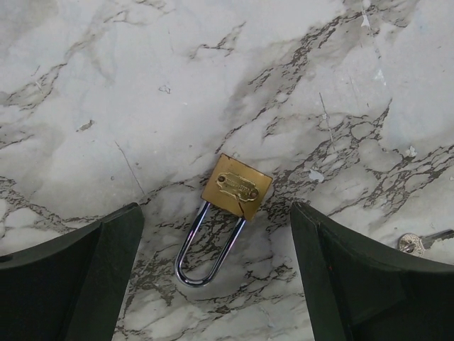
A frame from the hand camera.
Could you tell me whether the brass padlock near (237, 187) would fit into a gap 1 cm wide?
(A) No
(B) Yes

(A) No

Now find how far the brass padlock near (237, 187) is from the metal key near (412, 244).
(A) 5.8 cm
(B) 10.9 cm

(B) 10.9 cm

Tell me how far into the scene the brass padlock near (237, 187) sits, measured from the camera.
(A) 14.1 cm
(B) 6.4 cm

(A) 14.1 cm

